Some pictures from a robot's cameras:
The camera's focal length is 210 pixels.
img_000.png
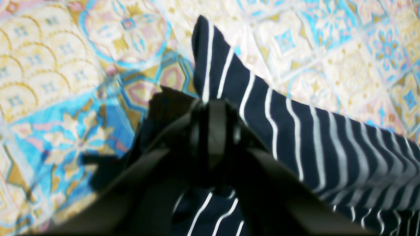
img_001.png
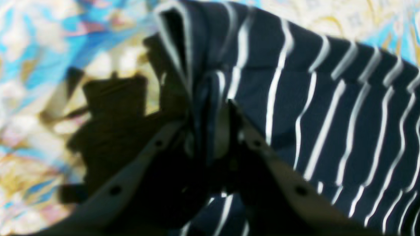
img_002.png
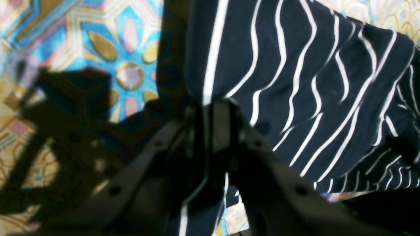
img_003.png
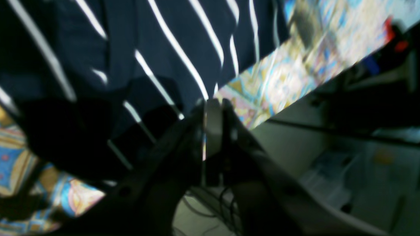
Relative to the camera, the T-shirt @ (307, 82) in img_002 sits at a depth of 17.8 centimetres.
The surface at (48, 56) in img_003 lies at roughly 13.4 centimetres from the camera.
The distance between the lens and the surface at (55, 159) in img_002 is 12.6 centimetres.
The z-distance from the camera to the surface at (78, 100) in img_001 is 12.4 centimetres.
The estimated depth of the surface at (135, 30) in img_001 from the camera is 12.1 centimetres.
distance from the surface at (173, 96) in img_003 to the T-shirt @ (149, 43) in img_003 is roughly 4.6 centimetres
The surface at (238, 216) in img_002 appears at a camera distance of 19.0 centimetres.
